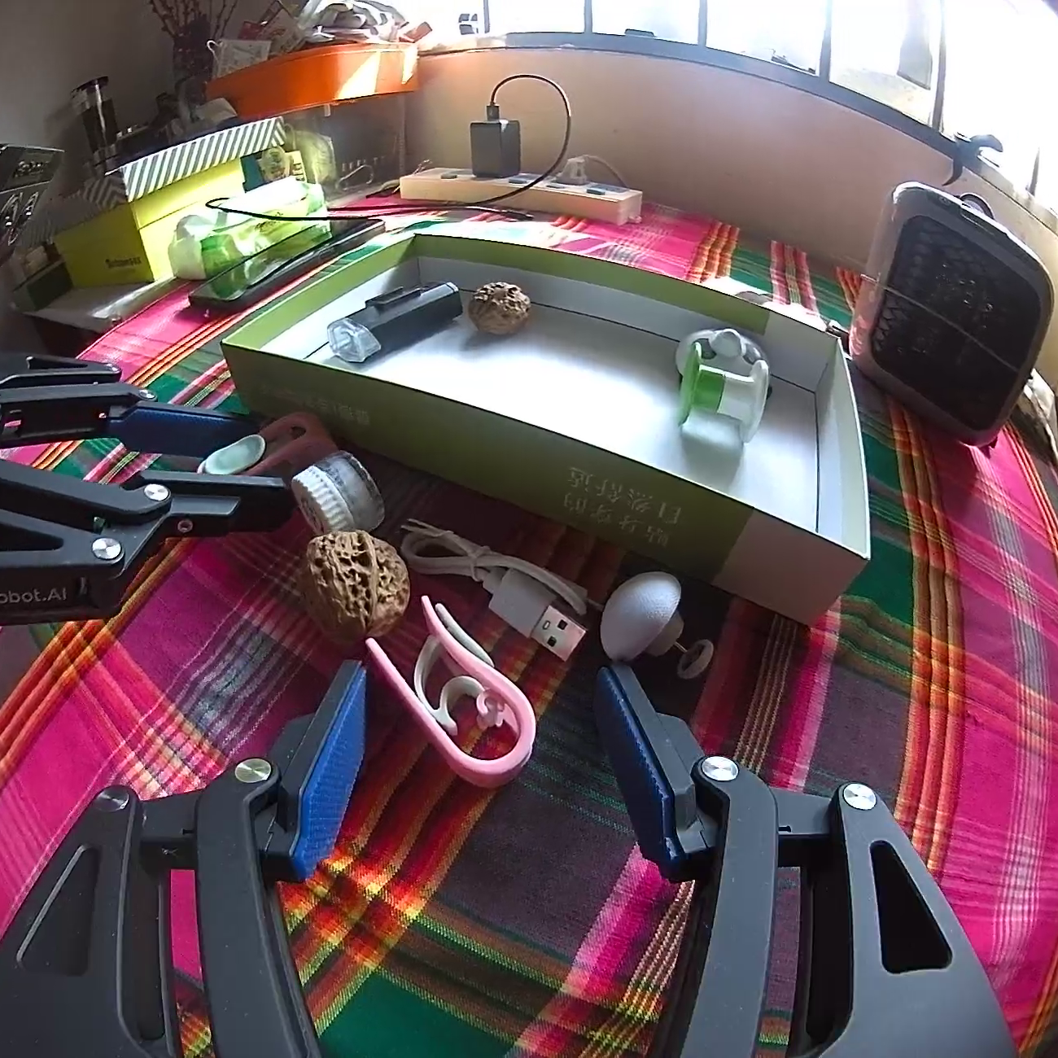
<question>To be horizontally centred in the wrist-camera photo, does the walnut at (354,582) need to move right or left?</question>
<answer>right</answer>
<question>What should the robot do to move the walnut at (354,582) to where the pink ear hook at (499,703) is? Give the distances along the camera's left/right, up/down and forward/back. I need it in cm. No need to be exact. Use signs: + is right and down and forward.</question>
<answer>(4, 3, 0)</answer>
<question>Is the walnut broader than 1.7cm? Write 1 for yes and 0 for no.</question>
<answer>1</answer>
